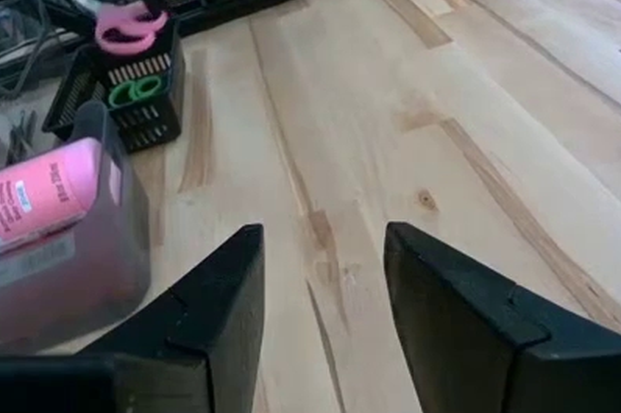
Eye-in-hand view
If you push the pink scissors seen at (128, 30) sideways from its right side, as seen from the camera, does it move away from the gripper or toward the gripper?
A. toward the gripper
B. away from the gripper
B
If the pink scissors seen at (128, 30) were pushed a little toward the right edge of the frame, would it get farther from the centre?
A. yes
B. no
B
